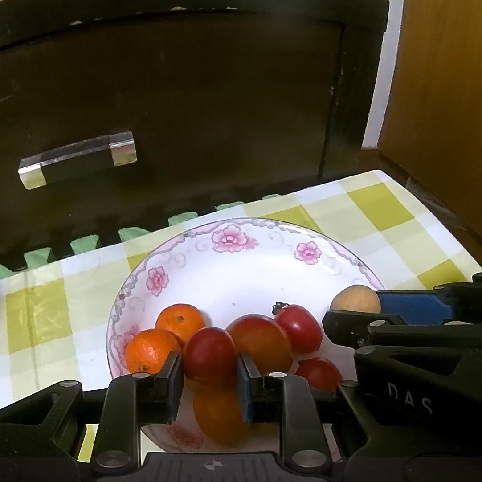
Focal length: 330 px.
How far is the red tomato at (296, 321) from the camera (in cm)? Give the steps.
Real size: about 3.5 cm
Edge pixels: (286, 304), (313, 351)
Size in the image = sqrt((313 - 286)^2 + (351 - 304)^2) = 54 px
Distance = focal length * real size / size in the image = 330 * 3.5 / 54 = 21.4 cm
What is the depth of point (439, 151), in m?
0.610
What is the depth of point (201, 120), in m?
0.246
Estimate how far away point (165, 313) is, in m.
0.205
